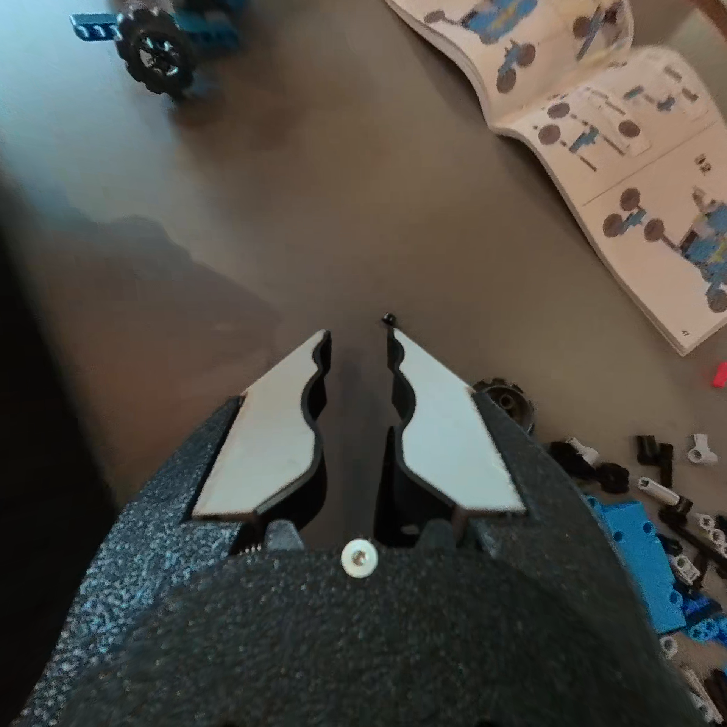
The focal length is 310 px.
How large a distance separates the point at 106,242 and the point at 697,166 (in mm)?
369

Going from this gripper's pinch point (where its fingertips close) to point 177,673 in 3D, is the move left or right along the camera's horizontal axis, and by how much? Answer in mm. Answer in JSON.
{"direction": "left", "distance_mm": 24}

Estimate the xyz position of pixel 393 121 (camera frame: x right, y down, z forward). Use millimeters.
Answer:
(20, -159, 201)

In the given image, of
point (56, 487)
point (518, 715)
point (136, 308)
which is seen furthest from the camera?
point (136, 308)

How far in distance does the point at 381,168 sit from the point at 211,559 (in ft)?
0.706

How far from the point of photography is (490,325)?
17.8 cm

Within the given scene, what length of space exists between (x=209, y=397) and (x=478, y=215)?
0.633 feet

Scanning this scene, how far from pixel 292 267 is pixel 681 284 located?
0.234m

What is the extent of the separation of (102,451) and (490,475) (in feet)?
0.612

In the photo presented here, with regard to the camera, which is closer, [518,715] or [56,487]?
[518,715]

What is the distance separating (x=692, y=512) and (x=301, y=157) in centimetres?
30.2

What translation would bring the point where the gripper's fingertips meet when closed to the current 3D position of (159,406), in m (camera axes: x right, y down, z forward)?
(-0.108, 0.038, 0.010)

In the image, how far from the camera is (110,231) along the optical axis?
0.179 metres

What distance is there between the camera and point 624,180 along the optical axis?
189 millimetres

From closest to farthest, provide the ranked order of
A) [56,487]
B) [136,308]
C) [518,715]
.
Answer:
[518,715] < [56,487] < [136,308]

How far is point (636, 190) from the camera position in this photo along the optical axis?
0.190 metres

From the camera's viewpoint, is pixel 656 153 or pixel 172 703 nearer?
pixel 172 703

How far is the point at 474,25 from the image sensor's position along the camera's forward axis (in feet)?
0.646

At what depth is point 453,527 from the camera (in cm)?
6.3

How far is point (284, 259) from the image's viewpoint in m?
0.181

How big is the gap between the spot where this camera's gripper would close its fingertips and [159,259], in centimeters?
12.8

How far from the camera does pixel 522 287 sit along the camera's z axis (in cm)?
18.3

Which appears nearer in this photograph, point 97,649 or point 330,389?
point 97,649

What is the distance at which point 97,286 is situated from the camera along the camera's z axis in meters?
0.172

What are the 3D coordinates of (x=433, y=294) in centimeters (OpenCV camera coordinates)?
(4.1, -4.1, 18.1)

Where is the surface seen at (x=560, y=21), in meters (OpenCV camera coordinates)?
(0.128, -0.221, 0.197)

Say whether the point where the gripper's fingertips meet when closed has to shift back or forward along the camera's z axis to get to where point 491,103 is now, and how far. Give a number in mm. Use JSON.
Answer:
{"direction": "forward", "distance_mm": 41}
